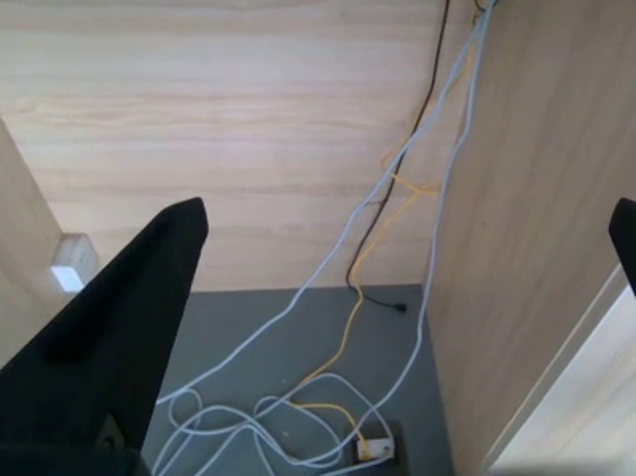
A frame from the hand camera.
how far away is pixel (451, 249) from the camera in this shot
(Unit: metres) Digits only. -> 0.929
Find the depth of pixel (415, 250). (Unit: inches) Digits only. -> 42.7
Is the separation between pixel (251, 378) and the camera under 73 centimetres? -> no
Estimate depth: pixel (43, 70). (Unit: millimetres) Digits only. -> 802
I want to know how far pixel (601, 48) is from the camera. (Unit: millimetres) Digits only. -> 460
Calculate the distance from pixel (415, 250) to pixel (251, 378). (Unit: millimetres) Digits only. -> 405
